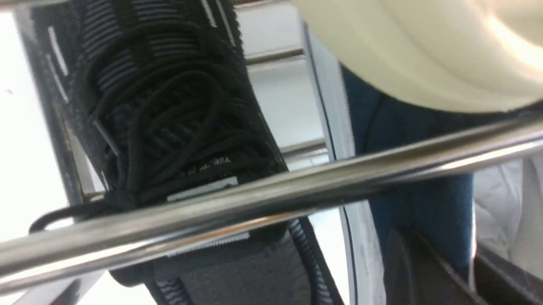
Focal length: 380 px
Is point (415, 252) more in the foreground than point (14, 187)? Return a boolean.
true
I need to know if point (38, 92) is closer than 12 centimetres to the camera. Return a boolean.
false
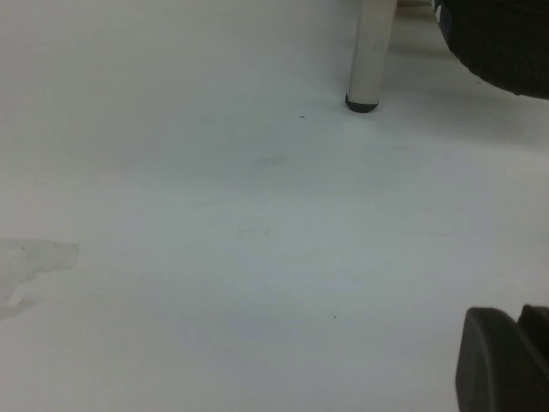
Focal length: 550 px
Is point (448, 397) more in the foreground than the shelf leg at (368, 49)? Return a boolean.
true
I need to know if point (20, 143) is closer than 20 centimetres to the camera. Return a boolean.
false
